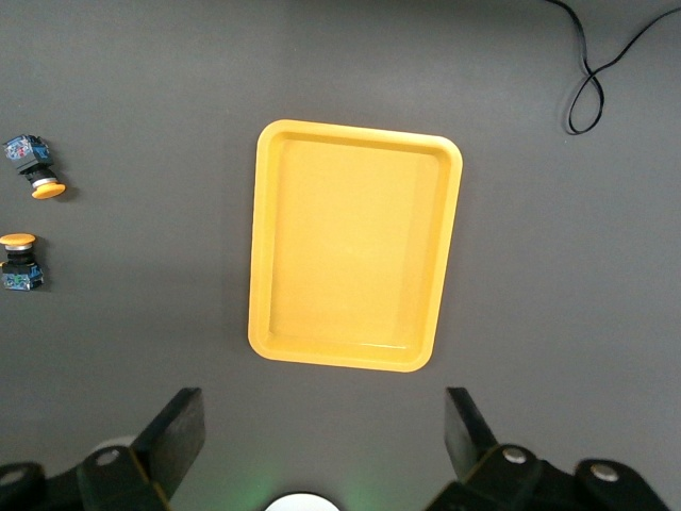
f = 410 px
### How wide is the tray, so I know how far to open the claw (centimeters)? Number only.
26.3

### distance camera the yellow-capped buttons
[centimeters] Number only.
57.1

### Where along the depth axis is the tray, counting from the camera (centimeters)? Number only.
58.4

